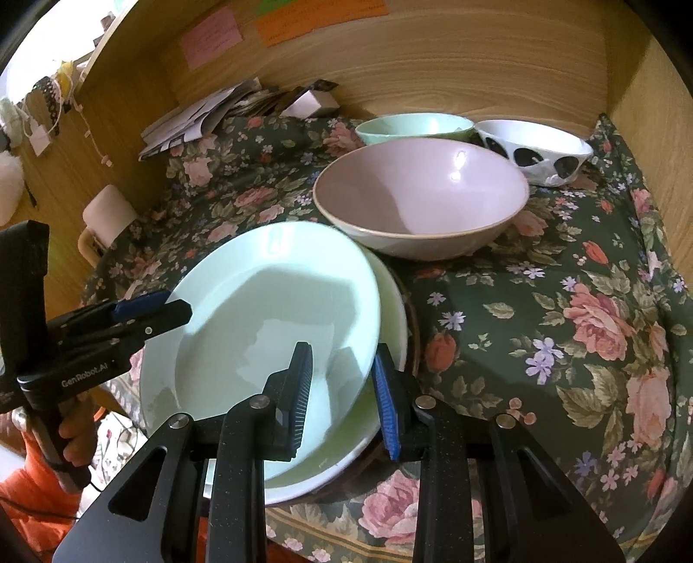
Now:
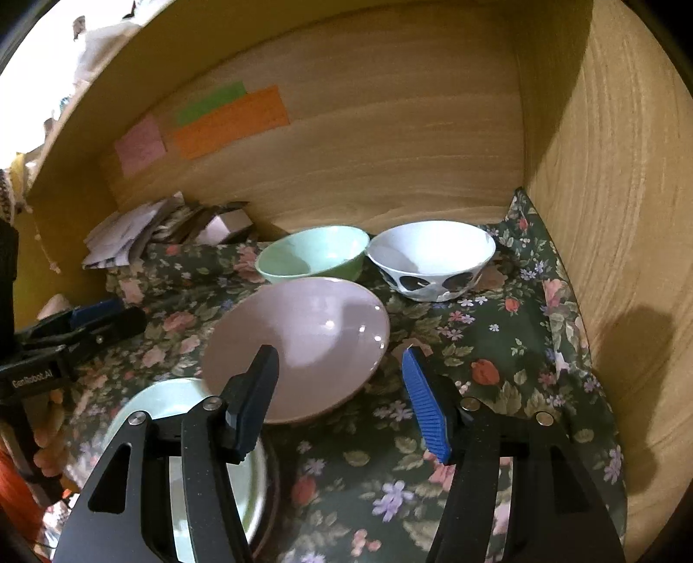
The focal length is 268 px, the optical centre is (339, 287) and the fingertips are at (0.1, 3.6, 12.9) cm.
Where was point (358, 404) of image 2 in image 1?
[487, 260]
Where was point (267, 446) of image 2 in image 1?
[397, 282]
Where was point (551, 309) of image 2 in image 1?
[642, 214]
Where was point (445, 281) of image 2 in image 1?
[556, 160]
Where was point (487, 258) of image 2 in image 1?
[585, 155]
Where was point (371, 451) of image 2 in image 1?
[514, 304]
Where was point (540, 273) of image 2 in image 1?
[629, 184]
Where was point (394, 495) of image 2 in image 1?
[545, 353]
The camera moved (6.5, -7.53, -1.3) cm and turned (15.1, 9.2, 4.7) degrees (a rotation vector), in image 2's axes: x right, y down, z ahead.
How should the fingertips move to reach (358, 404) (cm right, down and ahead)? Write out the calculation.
In image 1: (487, 260)
Lens distortion: too large to triangulate
Depth by eye ≈ 20.4 cm
Right of the camera ≈ 1.6 cm
Down from the camera ≈ 9.6 cm
Offset = (right, down, depth) - fingertips = (1.6, 9.6, 20.4) - (0.1, 3.6, 12.9) = (1.5, 6.0, 7.5) cm
Between the fingers? no
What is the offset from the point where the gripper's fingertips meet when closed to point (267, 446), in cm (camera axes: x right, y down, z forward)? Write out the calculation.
In image 1: (397, 282)
Lens distortion: too large to triangulate
Depth by eye ≈ 16.6 cm
Right of the camera ≈ -5.3 cm
Down from the camera ≈ 11.7 cm
Offset = (right, down, depth) - fingertips = (-5.3, 11.7, 16.6) - (0.1, 3.6, 12.9) = (-5.4, 8.1, 3.7) cm
Between the fingers? no
